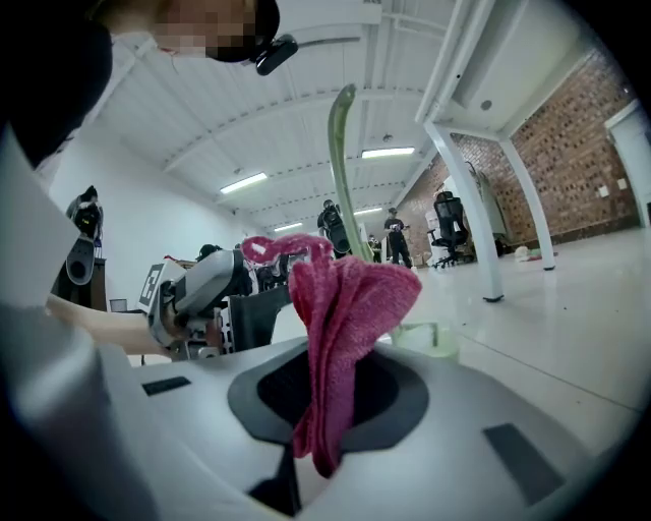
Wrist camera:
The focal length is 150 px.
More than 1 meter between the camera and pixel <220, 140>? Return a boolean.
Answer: true
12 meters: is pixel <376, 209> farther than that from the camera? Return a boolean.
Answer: false
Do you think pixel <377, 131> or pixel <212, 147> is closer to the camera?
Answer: pixel <212, 147>
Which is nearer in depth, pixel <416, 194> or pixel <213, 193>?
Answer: pixel <213, 193>
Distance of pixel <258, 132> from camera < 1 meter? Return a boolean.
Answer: false
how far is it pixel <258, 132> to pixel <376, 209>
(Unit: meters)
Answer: 4.64 meters
